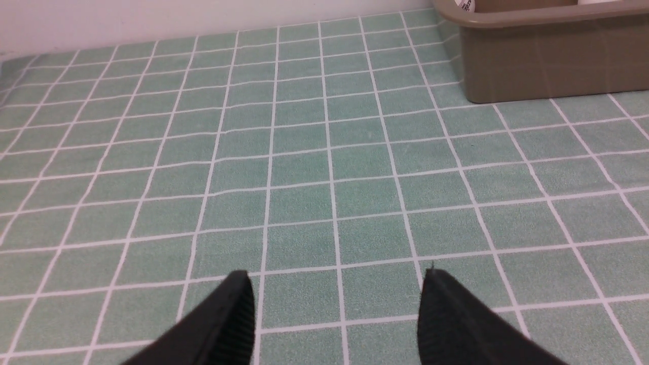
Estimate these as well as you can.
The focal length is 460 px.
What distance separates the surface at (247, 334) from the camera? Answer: 4.3 inches or so.
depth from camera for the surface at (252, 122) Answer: It's roughly 15.7 inches from the lens.
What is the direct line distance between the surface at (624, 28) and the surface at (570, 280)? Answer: It's about 8.1 inches.
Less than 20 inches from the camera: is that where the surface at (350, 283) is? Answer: yes
